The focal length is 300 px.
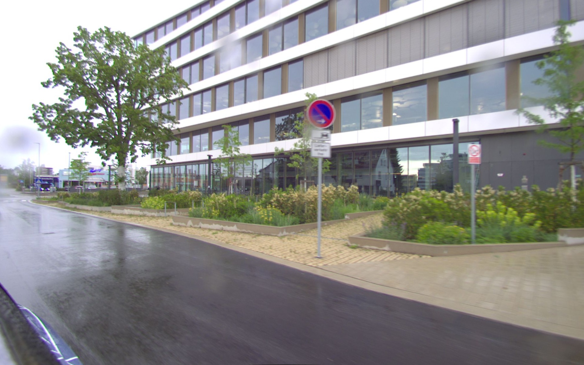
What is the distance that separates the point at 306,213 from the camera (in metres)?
10.2

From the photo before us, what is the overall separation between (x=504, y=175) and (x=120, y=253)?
1163 inches

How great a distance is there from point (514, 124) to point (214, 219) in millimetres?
18520

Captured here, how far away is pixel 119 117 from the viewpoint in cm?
2222

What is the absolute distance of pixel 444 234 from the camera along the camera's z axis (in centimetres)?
672

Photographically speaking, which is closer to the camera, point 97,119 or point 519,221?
point 519,221

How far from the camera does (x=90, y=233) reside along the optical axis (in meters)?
10.7

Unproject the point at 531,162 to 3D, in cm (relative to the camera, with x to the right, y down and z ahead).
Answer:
(1533, -115, 1906)

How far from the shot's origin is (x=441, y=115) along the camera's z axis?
69.2 ft

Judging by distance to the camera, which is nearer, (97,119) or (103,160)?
(103,160)

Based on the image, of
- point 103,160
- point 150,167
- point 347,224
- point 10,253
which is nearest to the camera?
point 10,253

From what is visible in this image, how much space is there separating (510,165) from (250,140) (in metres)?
24.5

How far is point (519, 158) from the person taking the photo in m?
19.6

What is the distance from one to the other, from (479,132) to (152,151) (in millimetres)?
25307

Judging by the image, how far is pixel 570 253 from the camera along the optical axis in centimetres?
661

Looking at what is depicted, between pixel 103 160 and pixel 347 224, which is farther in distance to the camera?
pixel 103 160

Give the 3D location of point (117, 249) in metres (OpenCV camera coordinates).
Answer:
(-14.19, 5.53, 25.39)

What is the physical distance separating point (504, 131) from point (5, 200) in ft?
252

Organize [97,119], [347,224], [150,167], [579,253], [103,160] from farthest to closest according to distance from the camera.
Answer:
[150,167]
[97,119]
[103,160]
[347,224]
[579,253]

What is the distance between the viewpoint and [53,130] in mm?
25540

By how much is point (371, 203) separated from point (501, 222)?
9.13 metres

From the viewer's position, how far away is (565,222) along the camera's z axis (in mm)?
7995

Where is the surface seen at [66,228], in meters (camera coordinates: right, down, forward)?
(-9.16, 1.91, 12.61)
